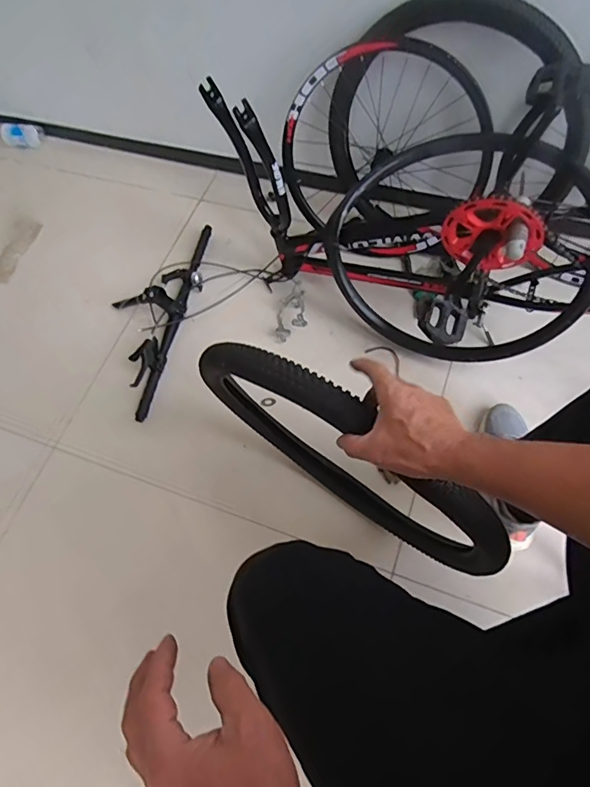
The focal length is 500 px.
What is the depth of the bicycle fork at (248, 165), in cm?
98.1
